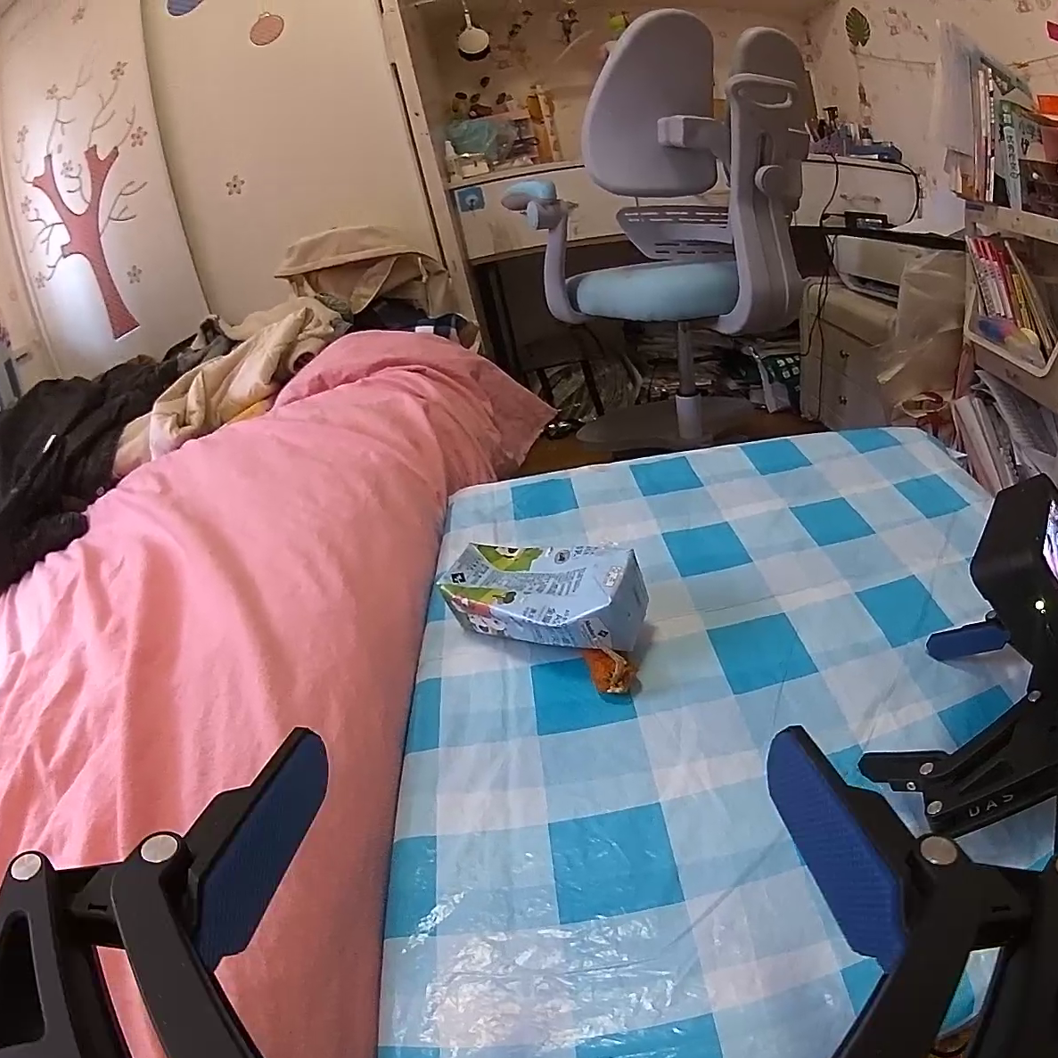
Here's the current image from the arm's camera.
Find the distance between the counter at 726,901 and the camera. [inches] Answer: 8 in.
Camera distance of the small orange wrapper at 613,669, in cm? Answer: 30 cm.
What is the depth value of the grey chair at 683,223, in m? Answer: 0.66 m.
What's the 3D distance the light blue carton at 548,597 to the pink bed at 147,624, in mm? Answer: 308 mm.
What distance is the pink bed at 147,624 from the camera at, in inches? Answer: 13 in.
